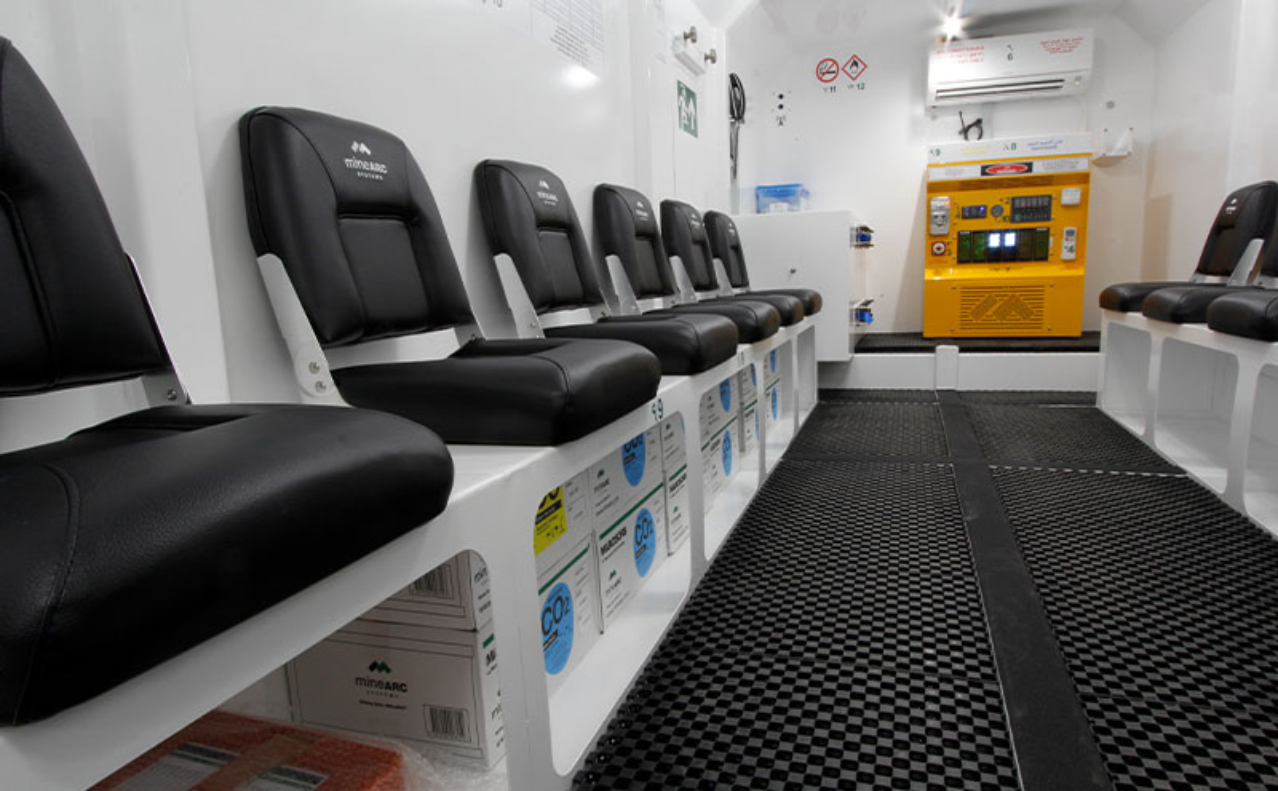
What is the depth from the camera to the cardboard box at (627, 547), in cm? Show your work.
Edge pixels: (661, 483), (606, 630)
Physical size across the line of sight ~ 33.5 cm
Size in the image = sqrt((661 - 606)**2 + (630 - 483)**2) = 157 px
Focal length ~ 760 px
Distance from the camera = focal length * physical size / size in the image = 760 * 33.5 / 157 = 162.2 cm
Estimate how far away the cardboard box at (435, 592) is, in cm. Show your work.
Edge pixels: (363, 619), (474, 551)
Physical size across the line of sight ~ 17.0 cm
Size in the image = sqrt((474 - 363)**2 + (619 - 551)**2) = 130 px
Distance from the camera = focal length * physical size / size in the image = 760 * 17.0 / 130 = 99.4 cm
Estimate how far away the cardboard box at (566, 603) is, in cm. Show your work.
Edge pixels: (591, 535), (551, 691)
Physical size across the line of sight ~ 28.4 cm
Size in the image = sqrt((591 - 551)**2 + (691 - 535)**2) = 161 px
Distance from the camera = focal length * physical size / size in the image = 760 * 28.4 / 161 = 134.1 cm
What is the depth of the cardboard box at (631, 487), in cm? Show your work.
Edge pixels: (658, 427), (600, 535)
Physical size across the line of sight ~ 25.9 cm
Size in the image = sqrt((658 - 600)**2 + (535 - 427)**2) = 123 px
Distance from the camera = focal length * physical size / size in the image = 760 * 25.9 / 123 = 160.0 cm
